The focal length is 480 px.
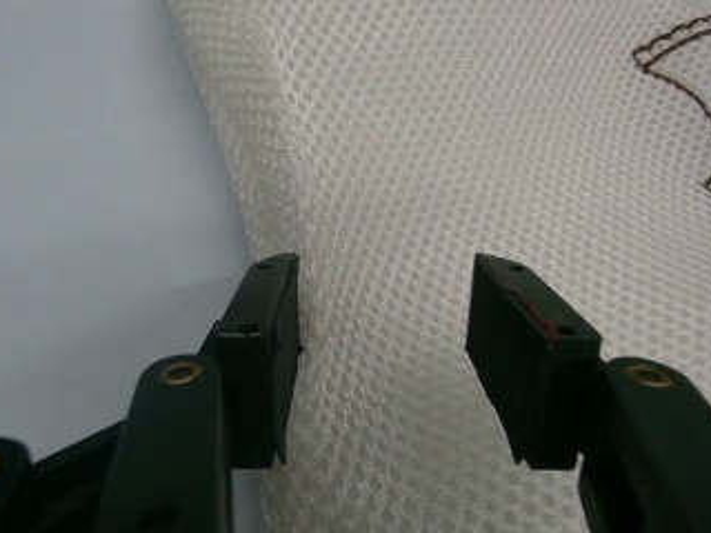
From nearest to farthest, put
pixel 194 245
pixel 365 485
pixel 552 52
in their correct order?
pixel 365 485, pixel 194 245, pixel 552 52

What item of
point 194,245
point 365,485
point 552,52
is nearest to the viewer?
point 365,485

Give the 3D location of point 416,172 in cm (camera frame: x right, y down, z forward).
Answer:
(1.8, -2.9, 14.7)

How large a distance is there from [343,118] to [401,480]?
0.102 metres

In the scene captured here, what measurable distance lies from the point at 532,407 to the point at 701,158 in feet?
0.517

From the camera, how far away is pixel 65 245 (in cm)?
12.7

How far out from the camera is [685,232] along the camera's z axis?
0.167 meters

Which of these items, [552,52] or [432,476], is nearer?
[432,476]

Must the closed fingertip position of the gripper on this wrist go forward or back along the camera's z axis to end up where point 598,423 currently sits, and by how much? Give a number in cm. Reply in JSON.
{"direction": "back", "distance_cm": 4.5}

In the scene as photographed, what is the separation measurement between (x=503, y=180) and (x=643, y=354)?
0.212 feet

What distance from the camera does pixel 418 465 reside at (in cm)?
9.7

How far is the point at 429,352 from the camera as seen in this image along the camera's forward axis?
0.112m

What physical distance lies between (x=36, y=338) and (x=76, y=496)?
0.072 m

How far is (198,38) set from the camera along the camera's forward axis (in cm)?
14.1

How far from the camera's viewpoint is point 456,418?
0.102 metres

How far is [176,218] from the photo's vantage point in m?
0.137

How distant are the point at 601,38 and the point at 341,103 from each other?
115mm

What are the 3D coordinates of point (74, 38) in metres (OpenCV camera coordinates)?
(-0.096, -0.078, 0.161)

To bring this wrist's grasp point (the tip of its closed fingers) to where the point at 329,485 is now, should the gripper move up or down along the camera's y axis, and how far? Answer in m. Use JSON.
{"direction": "down", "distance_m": 0.034}

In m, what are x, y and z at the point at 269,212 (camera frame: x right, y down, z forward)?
(-0.022, -0.014, 0.121)

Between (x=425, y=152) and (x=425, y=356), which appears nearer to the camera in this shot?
(x=425, y=356)

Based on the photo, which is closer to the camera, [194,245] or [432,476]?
[432,476]

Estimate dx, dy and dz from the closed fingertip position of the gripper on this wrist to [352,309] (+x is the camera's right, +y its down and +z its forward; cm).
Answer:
(-0.7, 0.3, 0.1)

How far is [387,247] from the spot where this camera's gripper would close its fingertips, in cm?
2.0

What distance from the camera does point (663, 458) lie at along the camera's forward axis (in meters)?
0.054

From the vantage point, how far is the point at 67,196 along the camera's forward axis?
0.134 meters

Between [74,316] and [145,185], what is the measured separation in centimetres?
4.3
